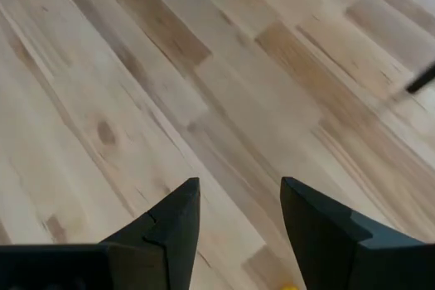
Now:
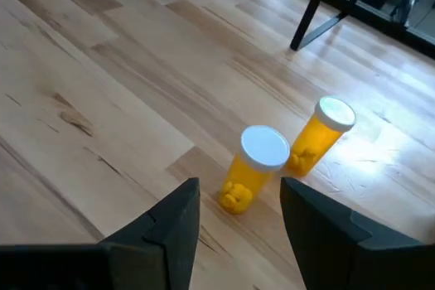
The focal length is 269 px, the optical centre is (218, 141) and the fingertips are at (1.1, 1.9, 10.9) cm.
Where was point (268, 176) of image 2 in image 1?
out of view
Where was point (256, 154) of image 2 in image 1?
out of view
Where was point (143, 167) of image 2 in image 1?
[226, 262]
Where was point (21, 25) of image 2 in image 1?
[135, 107]
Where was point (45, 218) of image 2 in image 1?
out of view
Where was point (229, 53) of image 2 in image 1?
[319, 114]
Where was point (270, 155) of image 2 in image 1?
out of view
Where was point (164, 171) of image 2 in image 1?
[240, 267]
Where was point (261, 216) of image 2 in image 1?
out of view
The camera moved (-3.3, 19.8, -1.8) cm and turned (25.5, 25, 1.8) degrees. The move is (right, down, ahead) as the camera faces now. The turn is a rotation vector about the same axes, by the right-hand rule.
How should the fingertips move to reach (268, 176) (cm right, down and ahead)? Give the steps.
In image 1: out of view, so can't triangulate
Depth by eye: about 14.1 cm
Right of the camera = (x - centre x) * depth / focal length = (268 - 218) * 14.1 / 269 = 2.6 cm
Down from the camera = (y - centre y) * depth / focal length = (176 - 141) * 14.1 / 269 = 1.8 cm
From the fingertips = (right, down, depth) - fingertips = (2.6, 1.8, 14.1) - (1.1, 1.9, 10.9) = (1.5, -0.1, 3.2) cm
Between the fingers? no
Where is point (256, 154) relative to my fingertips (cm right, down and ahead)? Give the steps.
In image 1: out of view, so can't triangulate
Depth by eye: about 13.1 cm
Right of the camera = (x - centre x) * depth / focal length = (256 - 218) * 13.1 / 269 = 1.9 cm
Down from the camera = (y - centre y) * depth / focal length = (154 - 141) * 13.1 / 269 = 0.6 cm
From the fingertips = (right, down, depth) - fingertips = (1.9, 0.6, 13.1) - (1.1, 1.9, 10.9) = (0.8, -1.3, 2.2) cm
Between the fingers? no
